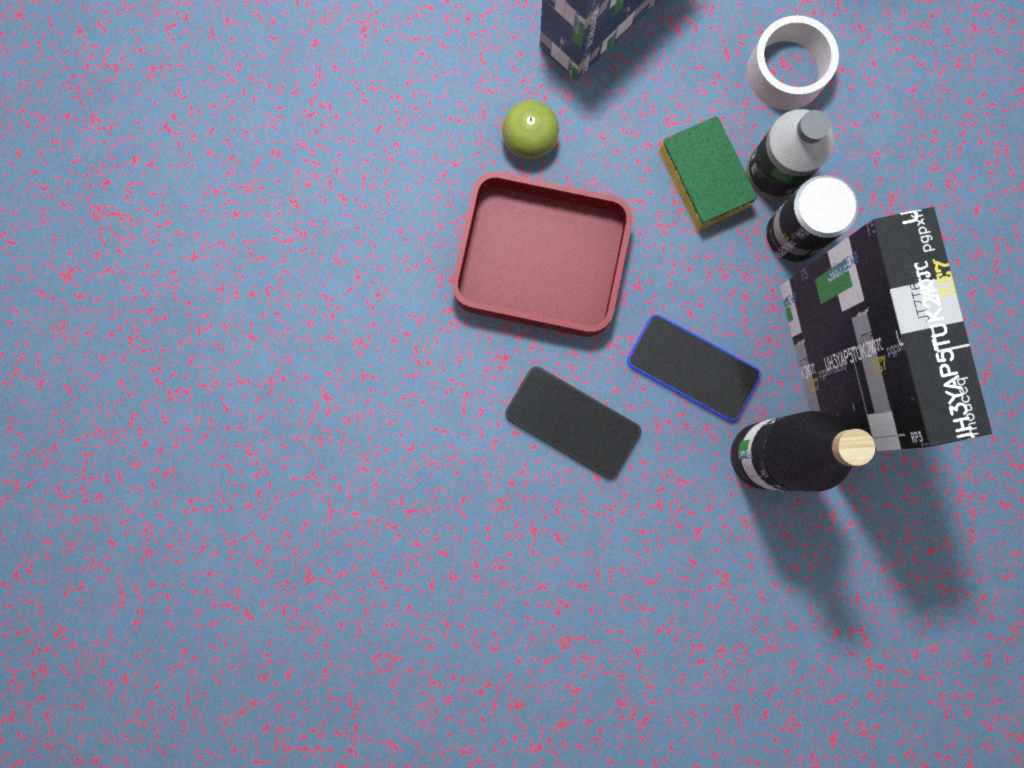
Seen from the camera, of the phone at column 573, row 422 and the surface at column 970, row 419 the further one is the phone at column 573, row 422.
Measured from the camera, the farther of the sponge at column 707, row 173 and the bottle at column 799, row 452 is the sponge.
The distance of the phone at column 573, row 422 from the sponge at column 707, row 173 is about 31.7 centimetres.
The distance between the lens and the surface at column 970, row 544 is 109.6 centimetres.
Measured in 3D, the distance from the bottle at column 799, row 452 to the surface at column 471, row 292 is 42.0 centimetres.
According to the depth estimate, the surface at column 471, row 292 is 112.1 centimetres from the camera.
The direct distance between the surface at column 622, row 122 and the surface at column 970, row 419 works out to 53.2 centimetres.
